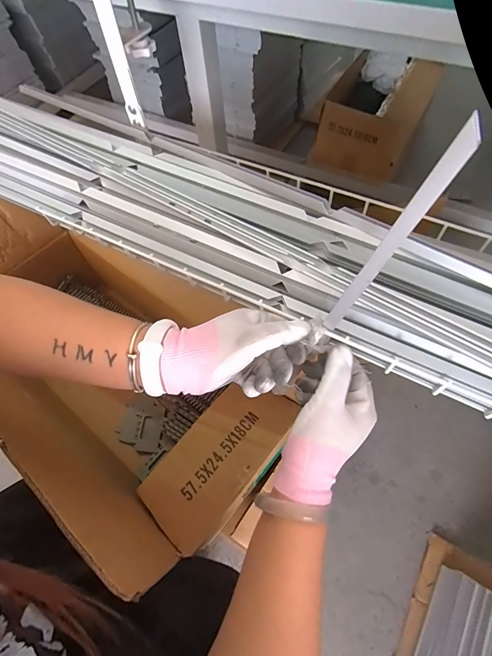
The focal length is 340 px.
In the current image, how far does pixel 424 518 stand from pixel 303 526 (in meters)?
0.609

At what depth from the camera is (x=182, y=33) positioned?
1.539ft

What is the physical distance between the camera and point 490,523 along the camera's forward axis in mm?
715

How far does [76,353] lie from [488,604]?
682mm

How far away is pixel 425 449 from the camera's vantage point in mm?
796

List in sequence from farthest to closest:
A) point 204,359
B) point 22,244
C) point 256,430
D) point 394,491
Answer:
point 394,491, point 22,244, point 256,430, point 204,359

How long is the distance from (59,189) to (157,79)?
0.978 metres

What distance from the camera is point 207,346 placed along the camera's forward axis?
294 millimetres

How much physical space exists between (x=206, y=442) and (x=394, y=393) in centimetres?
53.9

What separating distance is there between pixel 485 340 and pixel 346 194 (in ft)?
0.725

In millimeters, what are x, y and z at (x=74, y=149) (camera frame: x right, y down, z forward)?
(-223, -231, 444)

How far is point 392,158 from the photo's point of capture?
38.71 inches

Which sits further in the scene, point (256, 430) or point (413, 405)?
point (413, 405)

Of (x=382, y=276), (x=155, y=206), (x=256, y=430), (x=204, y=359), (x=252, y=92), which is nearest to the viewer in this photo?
(x=204, y=359)

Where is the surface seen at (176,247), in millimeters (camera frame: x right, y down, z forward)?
(-80, -92, 390)

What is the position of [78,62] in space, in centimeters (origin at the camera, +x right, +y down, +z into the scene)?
(-65.8, -104.1, 134.1)

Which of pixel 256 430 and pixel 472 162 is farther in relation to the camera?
pixel 472 162

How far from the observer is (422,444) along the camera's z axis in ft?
2.629

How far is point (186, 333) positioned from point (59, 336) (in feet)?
0.359

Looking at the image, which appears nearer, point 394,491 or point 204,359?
point 204,359

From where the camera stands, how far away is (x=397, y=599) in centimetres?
66.7

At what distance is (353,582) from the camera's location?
0.686m

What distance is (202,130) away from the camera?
58.5cm
